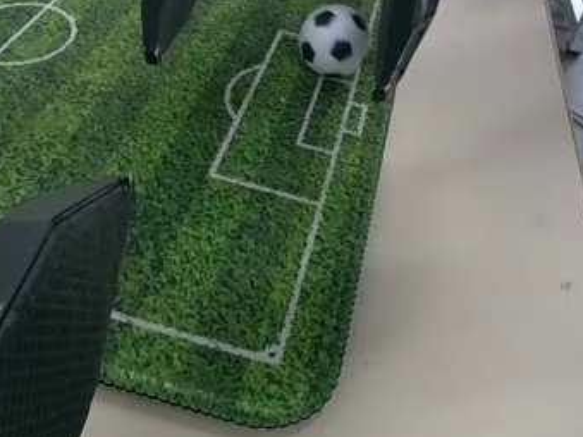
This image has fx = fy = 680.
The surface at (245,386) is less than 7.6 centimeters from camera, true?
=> No.
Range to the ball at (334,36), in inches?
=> Estimated at 8.0 inches.
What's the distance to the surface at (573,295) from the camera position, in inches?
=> The depth is 6.8 inches.
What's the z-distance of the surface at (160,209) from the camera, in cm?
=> Maybe 16.6 centimeters.
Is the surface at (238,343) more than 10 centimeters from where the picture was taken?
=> Yes.
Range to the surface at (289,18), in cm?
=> The surface at (289,18) sits about 23.7 centimeters away.
